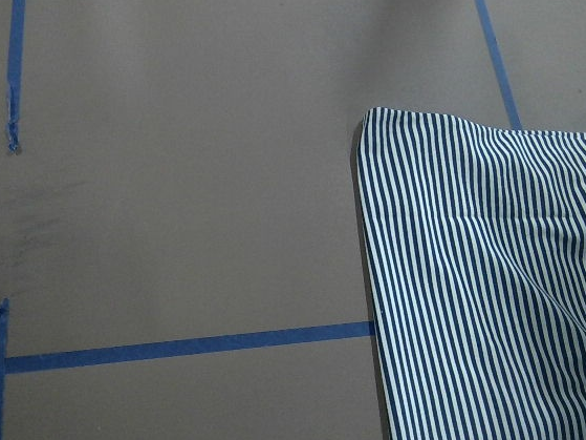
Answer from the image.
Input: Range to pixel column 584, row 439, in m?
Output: 0.338 metres.
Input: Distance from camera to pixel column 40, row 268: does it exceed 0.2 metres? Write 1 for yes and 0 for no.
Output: 1
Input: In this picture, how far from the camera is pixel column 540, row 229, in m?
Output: 0.388 metres.
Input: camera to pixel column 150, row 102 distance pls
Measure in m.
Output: 0.370 metres.
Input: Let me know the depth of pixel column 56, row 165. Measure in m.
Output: 0.342 metres.
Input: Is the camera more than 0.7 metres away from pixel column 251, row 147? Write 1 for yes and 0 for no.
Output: 0
